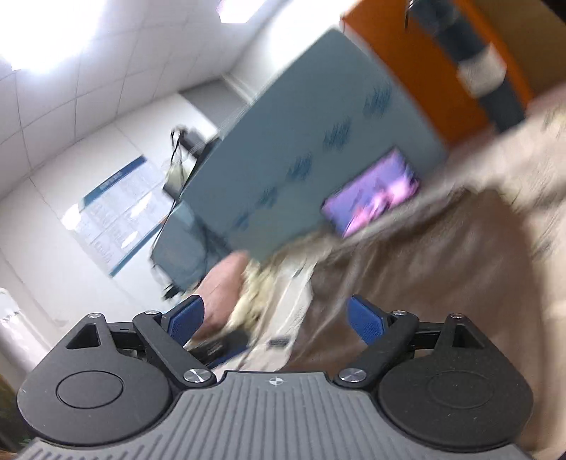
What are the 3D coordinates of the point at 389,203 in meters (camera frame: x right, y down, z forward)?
(0.186, -0.053, 0.400)

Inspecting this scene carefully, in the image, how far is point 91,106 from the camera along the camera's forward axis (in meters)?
2.051

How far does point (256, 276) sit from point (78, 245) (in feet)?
8.414

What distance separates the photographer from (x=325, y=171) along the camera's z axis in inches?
17.97

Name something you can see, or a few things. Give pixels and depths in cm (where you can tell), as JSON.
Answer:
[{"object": "brown garment", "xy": [442, 269]}, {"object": "poster", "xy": [109, 208], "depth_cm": 246.2}]

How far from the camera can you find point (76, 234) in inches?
85.52

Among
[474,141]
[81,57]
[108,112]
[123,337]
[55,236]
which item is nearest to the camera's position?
[123,337]

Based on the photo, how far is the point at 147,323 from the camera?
3.23 inches

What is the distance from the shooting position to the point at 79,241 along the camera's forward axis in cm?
217.3

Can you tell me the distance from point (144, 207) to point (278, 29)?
3.282 metres

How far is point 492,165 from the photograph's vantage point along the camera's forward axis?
0.747ft

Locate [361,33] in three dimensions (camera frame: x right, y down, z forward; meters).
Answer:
(0.140, -0.328, 0.317)

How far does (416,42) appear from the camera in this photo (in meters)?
0.278

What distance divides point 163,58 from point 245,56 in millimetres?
1765

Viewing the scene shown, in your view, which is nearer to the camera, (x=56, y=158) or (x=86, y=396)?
(x=86, y=396)

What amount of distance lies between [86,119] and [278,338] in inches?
121.86

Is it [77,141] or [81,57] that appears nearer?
[81,57]

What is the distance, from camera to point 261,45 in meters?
3.450
